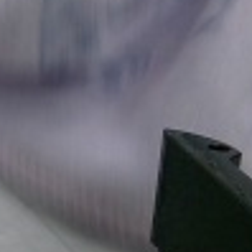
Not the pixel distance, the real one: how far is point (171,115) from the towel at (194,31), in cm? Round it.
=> It's about 4 cm.
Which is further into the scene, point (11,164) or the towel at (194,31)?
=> The farther one is the towel at (194,31).
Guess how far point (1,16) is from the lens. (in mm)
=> Roughly 147 mm.
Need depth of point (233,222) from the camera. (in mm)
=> It's about 85 mm away.
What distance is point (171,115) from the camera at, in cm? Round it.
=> Roughly 15 cm from the viewpoint.
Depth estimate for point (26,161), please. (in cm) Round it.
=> About 14 cm.
